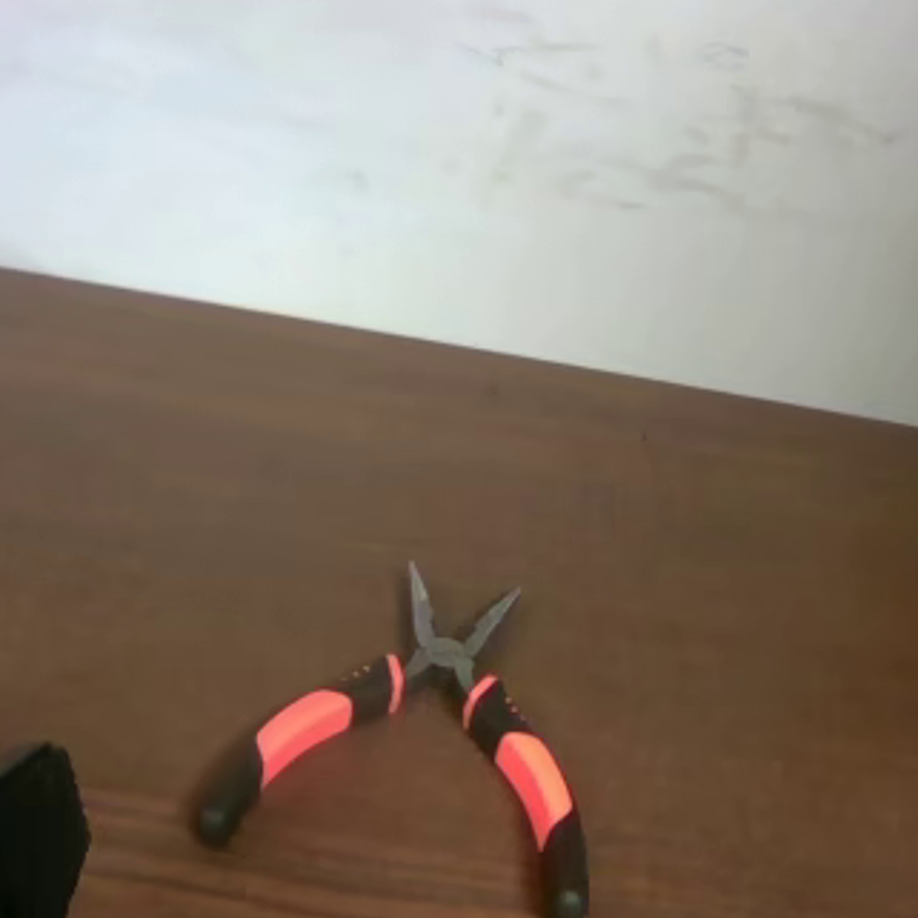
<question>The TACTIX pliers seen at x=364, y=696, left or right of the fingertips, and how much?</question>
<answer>5.2 cm left.</answer>
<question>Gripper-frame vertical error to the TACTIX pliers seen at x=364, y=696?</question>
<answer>13.9 cm down.</answer>
